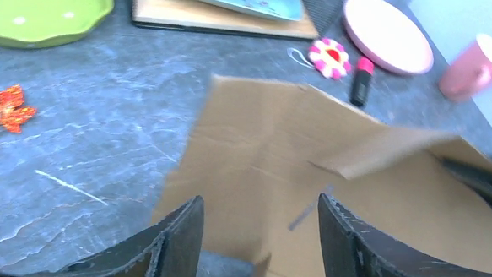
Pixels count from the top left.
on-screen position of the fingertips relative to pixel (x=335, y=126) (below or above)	below
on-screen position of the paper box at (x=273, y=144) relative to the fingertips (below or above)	above
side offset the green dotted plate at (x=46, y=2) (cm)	left by 24.3
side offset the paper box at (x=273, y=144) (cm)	right by 0.8
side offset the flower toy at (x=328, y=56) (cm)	right by 10.2
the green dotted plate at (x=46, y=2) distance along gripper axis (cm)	29.3
